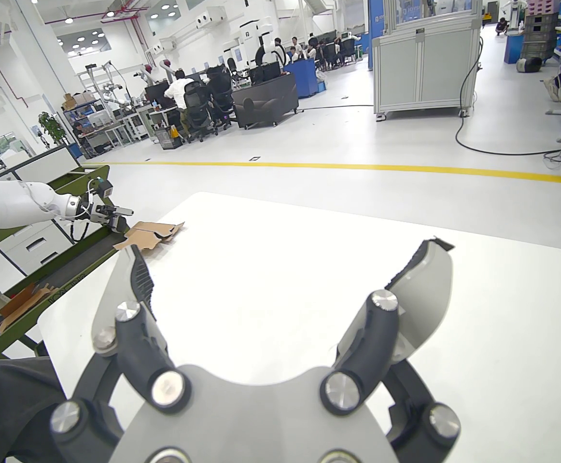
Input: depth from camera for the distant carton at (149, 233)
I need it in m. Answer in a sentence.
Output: The distant carton at (149, 233) sits about 0.662 m away.
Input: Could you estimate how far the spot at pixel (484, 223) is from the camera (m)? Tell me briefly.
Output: 1.254 m, roughly.
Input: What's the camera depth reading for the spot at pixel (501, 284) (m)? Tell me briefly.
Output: 0.340 m, roughly.
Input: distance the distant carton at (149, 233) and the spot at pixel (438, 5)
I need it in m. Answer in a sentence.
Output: It comes to 3.326 m.
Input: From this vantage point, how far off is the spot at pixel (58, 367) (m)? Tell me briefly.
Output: 0.388 m.
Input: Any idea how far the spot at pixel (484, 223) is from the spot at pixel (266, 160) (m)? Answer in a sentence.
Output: That's roughly 2.205 m.
